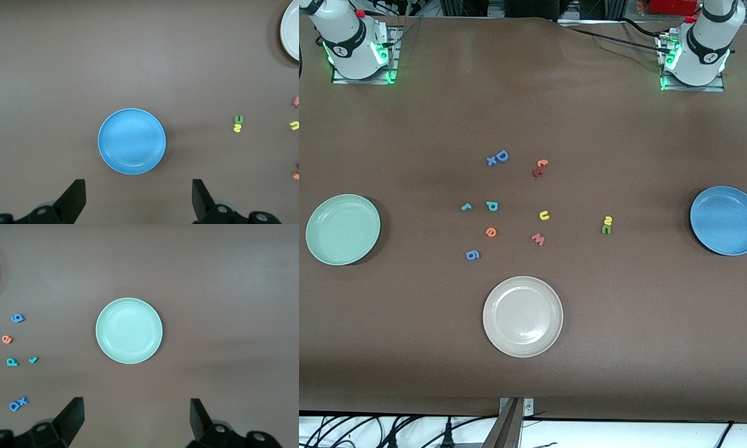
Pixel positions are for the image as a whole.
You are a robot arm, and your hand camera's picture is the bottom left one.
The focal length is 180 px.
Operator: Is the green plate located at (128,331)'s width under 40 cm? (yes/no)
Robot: Yes.
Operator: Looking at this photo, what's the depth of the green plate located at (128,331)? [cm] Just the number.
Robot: 55.6
